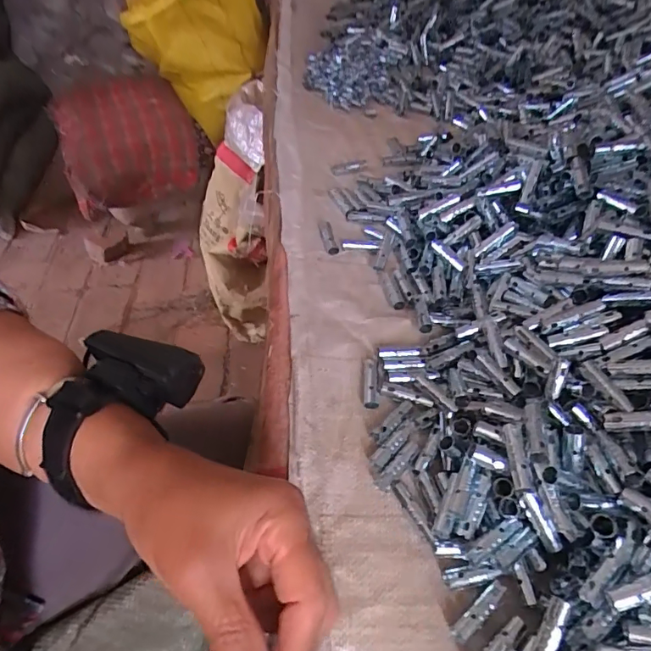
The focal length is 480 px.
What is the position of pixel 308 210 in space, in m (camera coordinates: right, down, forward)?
(-0.018, -0.118, 0.494)

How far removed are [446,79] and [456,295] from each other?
0.374 metres

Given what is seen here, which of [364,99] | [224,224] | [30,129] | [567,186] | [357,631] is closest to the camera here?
[357,631]

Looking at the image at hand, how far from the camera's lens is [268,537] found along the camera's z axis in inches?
8.32

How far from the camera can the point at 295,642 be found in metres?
0.195

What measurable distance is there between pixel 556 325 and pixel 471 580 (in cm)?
17.7

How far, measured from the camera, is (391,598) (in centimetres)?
28.0

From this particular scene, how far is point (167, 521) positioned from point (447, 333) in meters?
0.255

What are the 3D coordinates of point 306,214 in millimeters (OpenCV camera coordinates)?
(-19, -114, 491)

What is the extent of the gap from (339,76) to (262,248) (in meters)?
0.278

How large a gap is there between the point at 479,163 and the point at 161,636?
0.472m

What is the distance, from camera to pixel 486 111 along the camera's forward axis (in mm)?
587

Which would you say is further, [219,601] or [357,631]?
[357,631]

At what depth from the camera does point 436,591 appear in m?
0.285

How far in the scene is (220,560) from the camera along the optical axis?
205mm

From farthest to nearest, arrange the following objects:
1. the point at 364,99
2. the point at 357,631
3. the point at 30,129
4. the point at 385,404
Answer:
the point at 30,129, the point at 364,99, the point at 385,404, the point at 357,631

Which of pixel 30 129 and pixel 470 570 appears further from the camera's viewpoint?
pixel 30 129

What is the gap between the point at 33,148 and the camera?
1.089 metres

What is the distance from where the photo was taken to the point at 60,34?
1.032m

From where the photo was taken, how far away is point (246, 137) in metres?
0.774

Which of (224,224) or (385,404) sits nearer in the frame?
(385,404)

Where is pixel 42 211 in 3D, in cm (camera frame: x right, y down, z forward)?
(-62.7, -25.3, 106.7)

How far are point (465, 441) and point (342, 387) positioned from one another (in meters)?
0.097
